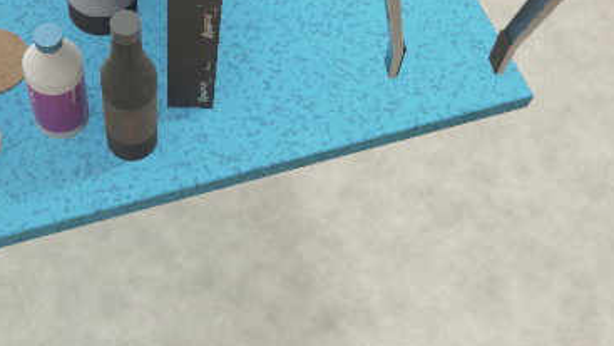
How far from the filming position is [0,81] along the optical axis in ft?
3.617

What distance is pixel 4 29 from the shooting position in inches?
44.94

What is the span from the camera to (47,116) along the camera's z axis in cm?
103.7

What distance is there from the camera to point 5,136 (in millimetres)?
1075
